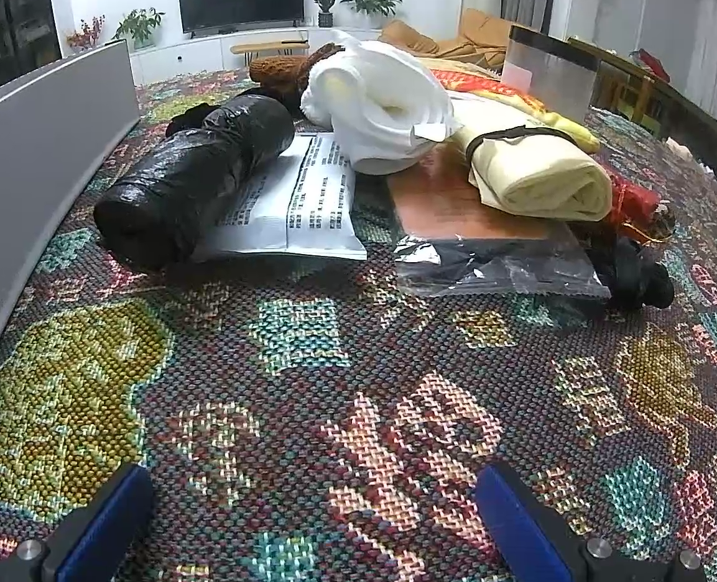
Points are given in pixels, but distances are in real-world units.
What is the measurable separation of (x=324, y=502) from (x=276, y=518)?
0.051 ft

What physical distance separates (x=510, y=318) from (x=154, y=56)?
10.167ft

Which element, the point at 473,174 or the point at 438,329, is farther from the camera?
the point at 473,174

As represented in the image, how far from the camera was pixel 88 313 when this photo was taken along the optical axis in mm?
149

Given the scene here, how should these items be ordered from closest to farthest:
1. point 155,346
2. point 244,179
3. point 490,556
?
point 490,556, point 155,346, point 244,179

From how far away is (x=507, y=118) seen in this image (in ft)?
0.64

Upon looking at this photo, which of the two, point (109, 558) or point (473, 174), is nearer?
point (109, 558)

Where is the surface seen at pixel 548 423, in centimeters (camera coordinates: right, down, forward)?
(7.5, 4.7, 12.8)

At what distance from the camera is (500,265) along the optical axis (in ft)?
0.53

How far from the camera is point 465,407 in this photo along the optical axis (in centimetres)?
13.1

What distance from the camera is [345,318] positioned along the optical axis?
15.6 centimetres

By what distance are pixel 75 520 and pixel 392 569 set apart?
0.09 meters

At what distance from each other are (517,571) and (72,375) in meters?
0.17

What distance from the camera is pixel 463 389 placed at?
0.449ft

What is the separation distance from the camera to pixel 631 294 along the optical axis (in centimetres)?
16.2

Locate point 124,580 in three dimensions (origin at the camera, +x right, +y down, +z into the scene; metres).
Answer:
(-0.069, 0.084, 0.073)

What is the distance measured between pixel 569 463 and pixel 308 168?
0.599ft

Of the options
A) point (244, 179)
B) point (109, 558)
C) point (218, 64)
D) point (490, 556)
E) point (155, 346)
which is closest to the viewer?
point (109, 558)

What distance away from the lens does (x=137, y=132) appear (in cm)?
32.5

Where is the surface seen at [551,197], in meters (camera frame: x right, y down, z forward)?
(0.092, -0.047, 0.163)

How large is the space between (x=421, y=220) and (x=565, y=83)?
0.767 ft

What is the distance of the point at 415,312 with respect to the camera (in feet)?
0.54

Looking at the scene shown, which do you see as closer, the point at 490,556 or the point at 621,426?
the point at 490,556
